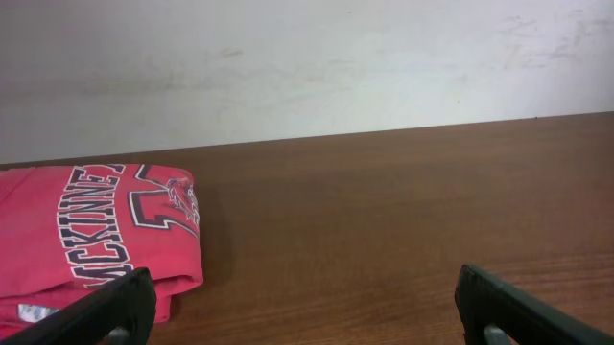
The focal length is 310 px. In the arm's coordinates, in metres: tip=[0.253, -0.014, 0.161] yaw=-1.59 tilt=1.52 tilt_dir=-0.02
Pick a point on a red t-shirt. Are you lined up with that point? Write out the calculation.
Red t-shirt: at (87, 230)
Where the gripper would land if lowered straight down: below the image
Gap right in the image: about -0.196 m
Gap up in the image: about 0.145 m
Image right, in the arm's axes = (cos(yaw), sin(yaw)) = (cos(-1.59), sin(-1.59)) = (-0.019, -1.000)
Image up, in the arm's axes = (-sin(yaw), cos(yaw)) = (1.000, -0.019)
Move = gap right * image right + gap up * image up = -0.196 * (-0.019, -1.000) + 0.145 * (1.000, -0.019) = (0.149, 0.193) m
Target = tip + move = (0.253, -0.014) + (0.149, 0.193) = (0.402, 0.179) m
Distance to move = sqrt(0.149^2 + 0.193^2) = 0.244 m
Lined up (within 0.02 m)? 0.244 >= 0.02, so no
